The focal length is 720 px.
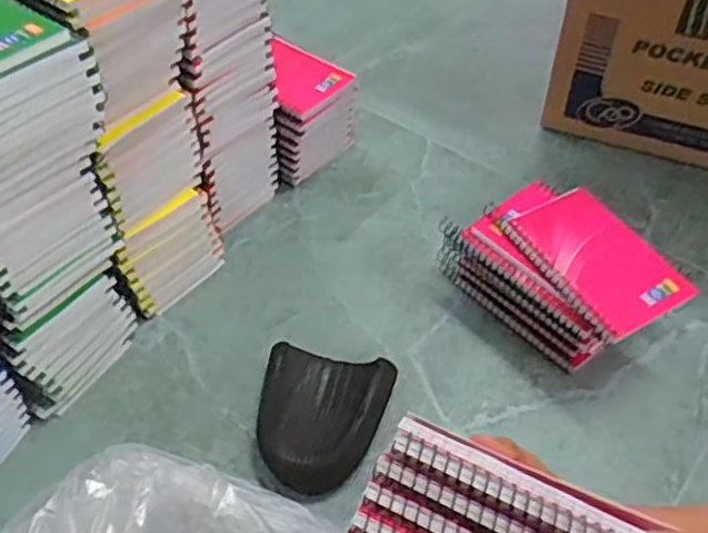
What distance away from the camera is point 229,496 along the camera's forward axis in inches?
16.56

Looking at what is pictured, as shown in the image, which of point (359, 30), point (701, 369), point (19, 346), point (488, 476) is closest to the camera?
point (488, 476)

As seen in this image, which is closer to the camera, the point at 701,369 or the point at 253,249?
the point at 701,369

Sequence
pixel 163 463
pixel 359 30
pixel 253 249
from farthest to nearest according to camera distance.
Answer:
pixel 359 30 > pixel 253 249 > pixel 163 463

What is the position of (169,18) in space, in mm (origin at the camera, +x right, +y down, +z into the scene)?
(-129, -173, 500)

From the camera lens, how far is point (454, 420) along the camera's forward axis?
56.3cm

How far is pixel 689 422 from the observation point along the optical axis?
559 mm

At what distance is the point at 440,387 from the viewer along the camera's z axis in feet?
1.904

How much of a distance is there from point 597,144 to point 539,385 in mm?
327

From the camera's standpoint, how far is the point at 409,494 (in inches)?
12.87

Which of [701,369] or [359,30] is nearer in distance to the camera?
[701,369]

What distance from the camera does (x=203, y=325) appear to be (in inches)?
24.39

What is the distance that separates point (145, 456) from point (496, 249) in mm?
307

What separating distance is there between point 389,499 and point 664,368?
0.359 metres

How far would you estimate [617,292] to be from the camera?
532mm

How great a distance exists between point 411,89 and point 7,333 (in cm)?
54.4

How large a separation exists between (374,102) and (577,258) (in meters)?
0.368

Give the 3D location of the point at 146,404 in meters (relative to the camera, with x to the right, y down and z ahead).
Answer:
(-0.165, 0.110, 0.574)

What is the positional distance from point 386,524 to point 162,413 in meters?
0.298

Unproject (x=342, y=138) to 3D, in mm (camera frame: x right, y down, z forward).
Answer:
(-12, -136, 762)

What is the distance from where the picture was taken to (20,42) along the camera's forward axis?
1.321 feet

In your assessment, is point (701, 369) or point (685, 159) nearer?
point (701, 369)

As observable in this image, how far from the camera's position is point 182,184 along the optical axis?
0.591m
